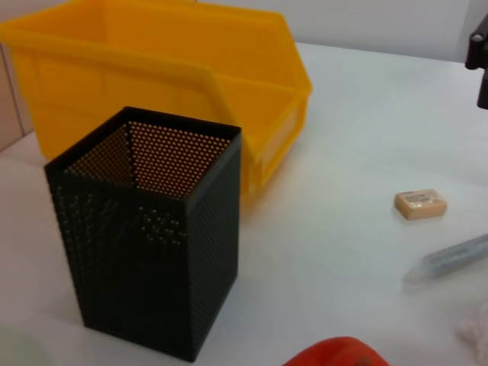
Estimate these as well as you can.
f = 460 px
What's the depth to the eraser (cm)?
around 35.8 centimetres
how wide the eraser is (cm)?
around 2.3 centimetres
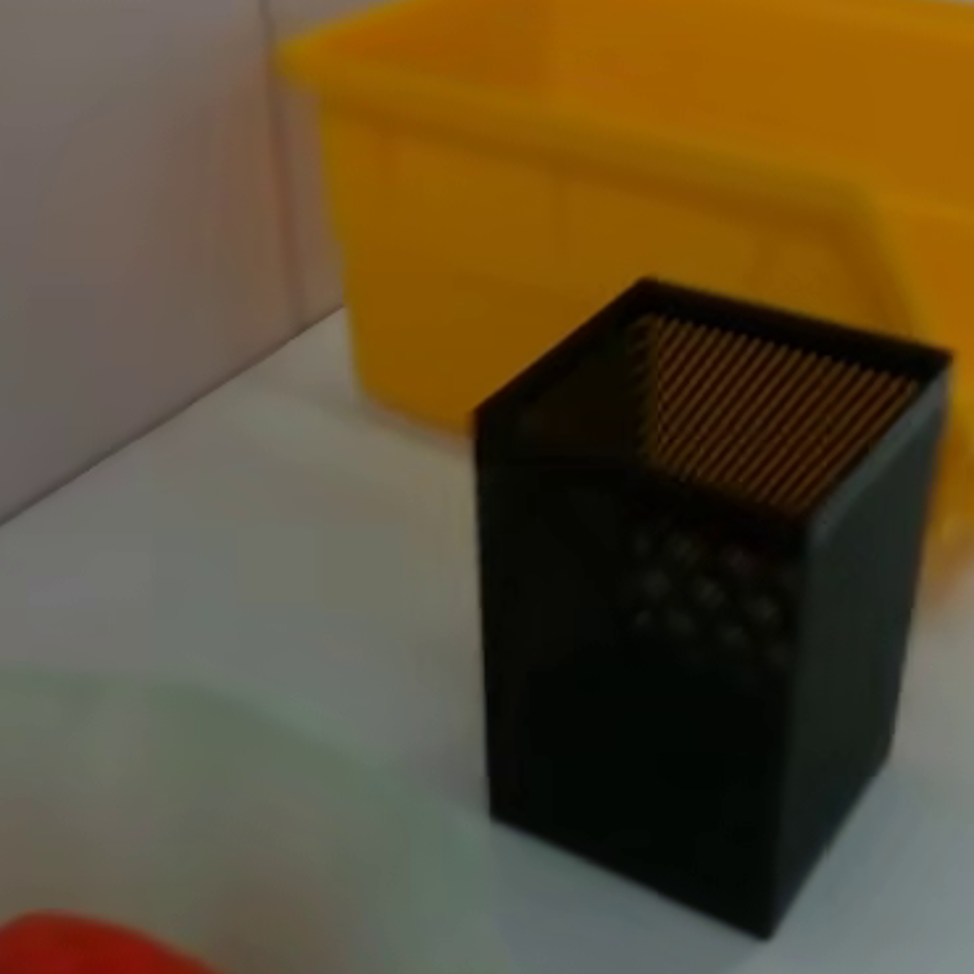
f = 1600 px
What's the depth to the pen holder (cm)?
around 29.9 centimetres
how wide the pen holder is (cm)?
around 9.7 centimetres
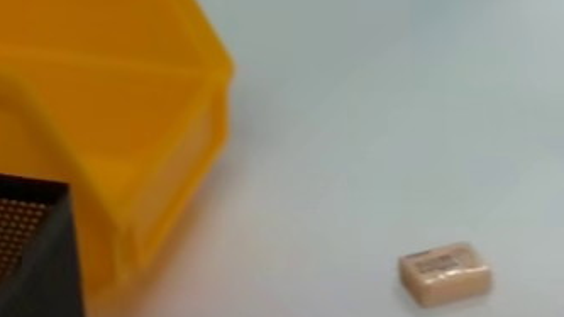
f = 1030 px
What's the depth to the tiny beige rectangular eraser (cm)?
around 43.0 centimetres
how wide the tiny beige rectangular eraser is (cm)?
around 2.3 centimetres
